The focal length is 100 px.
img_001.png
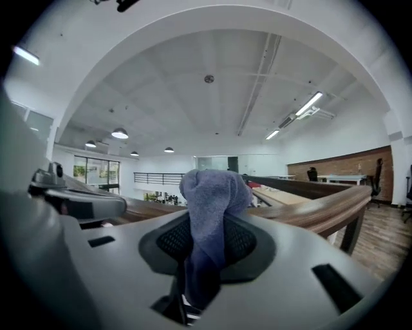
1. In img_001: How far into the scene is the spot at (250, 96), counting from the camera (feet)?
8.6 feet
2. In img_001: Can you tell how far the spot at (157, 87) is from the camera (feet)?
8.1 feet
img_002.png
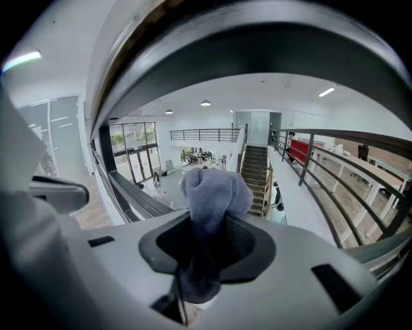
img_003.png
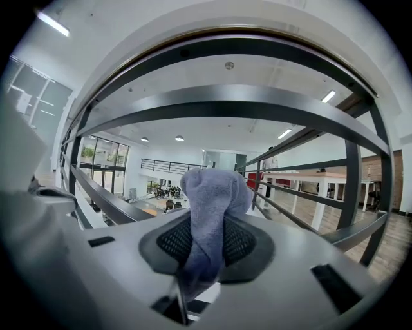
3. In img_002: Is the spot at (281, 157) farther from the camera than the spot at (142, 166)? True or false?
false
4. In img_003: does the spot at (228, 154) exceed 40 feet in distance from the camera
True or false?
false
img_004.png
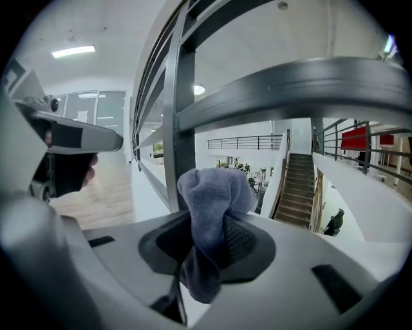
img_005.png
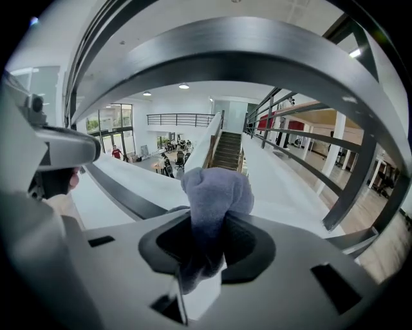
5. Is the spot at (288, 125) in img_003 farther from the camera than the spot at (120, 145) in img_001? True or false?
false
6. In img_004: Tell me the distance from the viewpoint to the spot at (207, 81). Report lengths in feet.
12.5 feet
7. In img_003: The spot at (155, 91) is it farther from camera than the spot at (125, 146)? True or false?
false
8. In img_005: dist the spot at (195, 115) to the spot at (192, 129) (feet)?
3.3 feet
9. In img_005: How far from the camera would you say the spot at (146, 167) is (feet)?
21.4 feet
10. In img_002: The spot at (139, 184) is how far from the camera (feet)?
19.8 feet
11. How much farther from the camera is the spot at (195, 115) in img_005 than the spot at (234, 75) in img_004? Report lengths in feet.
9.6 feet
